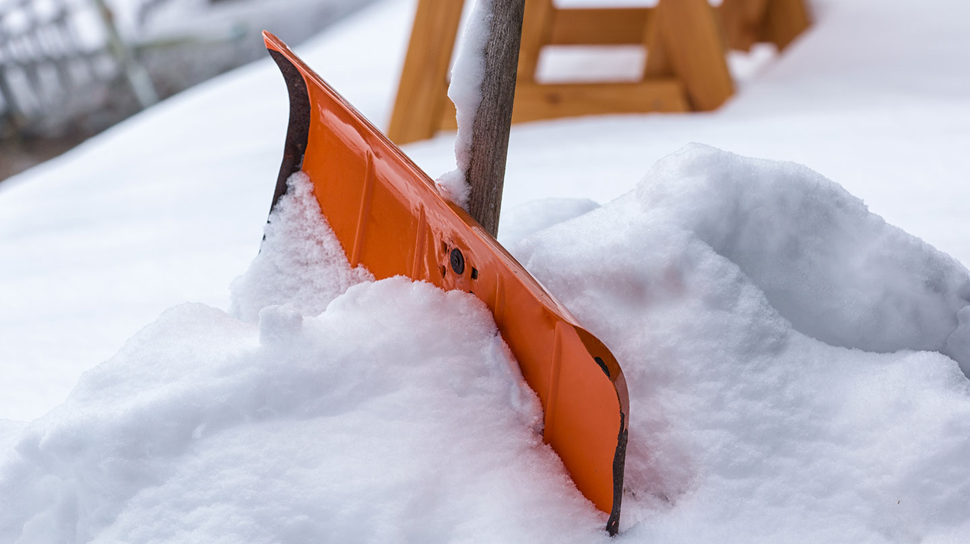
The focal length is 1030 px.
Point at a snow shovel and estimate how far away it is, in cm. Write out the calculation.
Location: (465, 262)
Endpoints: (264, 33), (625, 456)
Apparent size = √((625 - 264)² + (456 - 33)²) = 556 px
Actual size ≈ 46.0 cm
Depth = focal length · actual size / apparent size = 1030 · 46.0 / 556 = 85.2 cm
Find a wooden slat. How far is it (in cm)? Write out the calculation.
Location: (588, 100)
Endpoints: (442, 116), (683, 92)
Apparent size = √((683 - 442)² + (116 - 92)²) = 242 px
Actual size ≈ 45.8 cm
Depth = focal length · actual size / apparent size = 1030 · 45.8 / 242 = 194.9 cm
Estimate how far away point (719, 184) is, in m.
0.848
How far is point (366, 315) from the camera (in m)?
0.852
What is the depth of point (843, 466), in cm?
76.2
